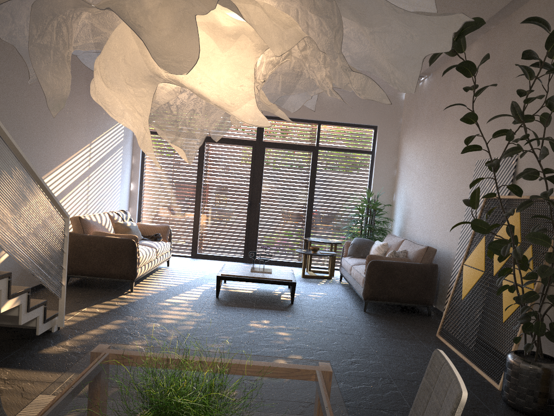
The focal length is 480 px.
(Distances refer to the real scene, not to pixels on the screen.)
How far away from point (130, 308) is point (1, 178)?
250 cm

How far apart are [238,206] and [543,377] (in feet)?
22.8

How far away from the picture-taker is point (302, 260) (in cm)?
959

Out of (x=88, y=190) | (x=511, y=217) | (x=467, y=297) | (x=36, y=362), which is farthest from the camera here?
(x=88, y=190)

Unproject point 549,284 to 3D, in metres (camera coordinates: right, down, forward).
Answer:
(1.87, 0.52, 3.27)

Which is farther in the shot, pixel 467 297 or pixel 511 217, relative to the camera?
pixel 467 297

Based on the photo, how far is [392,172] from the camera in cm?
946

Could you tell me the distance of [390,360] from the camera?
4.32 metres

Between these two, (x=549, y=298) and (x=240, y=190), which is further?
(x=240, y=190)

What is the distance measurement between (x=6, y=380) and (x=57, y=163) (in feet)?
11.7

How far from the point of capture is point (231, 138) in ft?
31.2

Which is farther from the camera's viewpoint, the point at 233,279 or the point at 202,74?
the point at 233,279

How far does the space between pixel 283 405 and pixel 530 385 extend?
2.58 m

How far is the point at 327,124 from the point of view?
376 inches

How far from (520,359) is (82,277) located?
5.03 metres

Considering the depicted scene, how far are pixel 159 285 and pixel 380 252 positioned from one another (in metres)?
3.42

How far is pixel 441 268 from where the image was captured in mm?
6525

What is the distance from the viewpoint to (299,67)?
1301mm

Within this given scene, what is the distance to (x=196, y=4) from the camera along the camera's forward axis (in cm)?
80

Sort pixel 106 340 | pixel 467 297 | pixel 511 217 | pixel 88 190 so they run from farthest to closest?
pixel 88 190, pixel 467 297, pixel 511 217, pixel 106 340

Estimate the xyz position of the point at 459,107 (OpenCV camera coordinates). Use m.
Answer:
(2.43, -1.33, 6.50)

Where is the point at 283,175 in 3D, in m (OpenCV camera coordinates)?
(0.12, -0.63, 9.61)

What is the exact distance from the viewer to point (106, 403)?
1.48 meters
